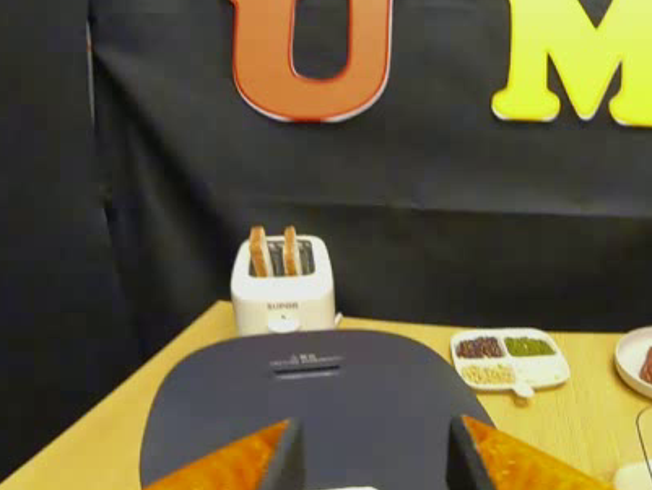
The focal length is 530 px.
What's the distance to the spot at [64, 269] from the camera position in centimeters? A rough figure will do. Answer in JSON. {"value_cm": 92}
What's the distance to the white toaster at pixel [283, 282] from the camera position in centimeters? A rough figure will do. Answer in JSON. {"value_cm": 63}
What's the distance to the spot at [491, 344] from the camera position in centimeters? A rough figure will do. Answer in JSON. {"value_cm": 73}
What's the distance to the spot at [0, 375] from the camera position in centimeters? A rough figure will do. Answer in JSON. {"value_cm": 82}
What's the distance to the spot at [303, 17] from the camera position in centimeters? A rough figure will do. Answer in JSON. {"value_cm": 84}
What's the distance to the spot at [280, 7] from the camera position in centimeters? A rough figure will do. Answer in JSON. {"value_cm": 84}
Please tell me the depth of the spot at [503, 82] as seen from the camera. Measure in centimeters. A rough figure will do. Answer in JSON. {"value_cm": 81}
